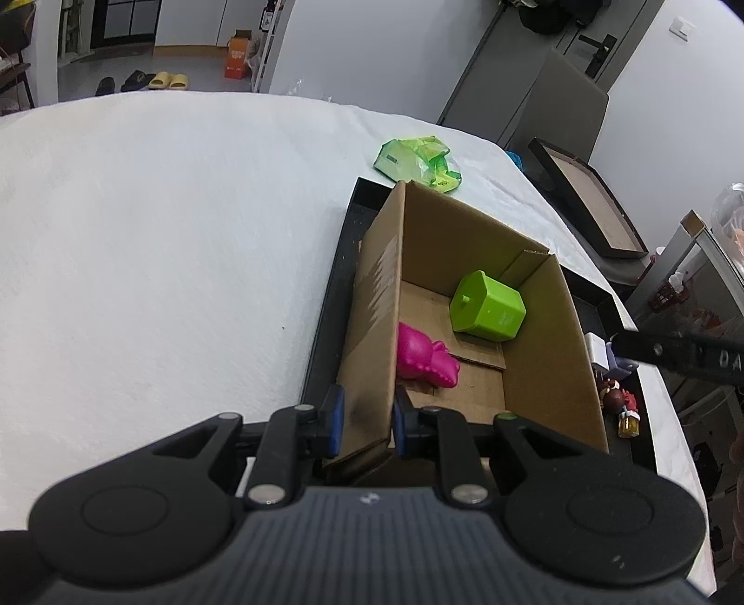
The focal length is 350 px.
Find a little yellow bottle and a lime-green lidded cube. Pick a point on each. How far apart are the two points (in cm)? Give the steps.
Little yellow bottle: at (627, 425), depth ~ 30.3 cm
Lime-green lidded cube: at (488, 310), depth ~ 26.6 cm
Offset in the image plane ~ 25.0 cm
Depth offset = 30.3 - 26.6 = 3.7 cm
Total distance = sqrt(offset in the image plane**2 + depth offset**2) = sqrt(25.0**2 + 3.7**2) = 25.3 cm
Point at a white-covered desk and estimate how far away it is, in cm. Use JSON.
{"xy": [139, 231], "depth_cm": 25.8}
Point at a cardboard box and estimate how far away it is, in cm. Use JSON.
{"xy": [543, 325], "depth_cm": 25.8}
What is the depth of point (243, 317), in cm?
24.7
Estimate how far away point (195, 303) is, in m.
0.239
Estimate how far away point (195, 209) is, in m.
0.298
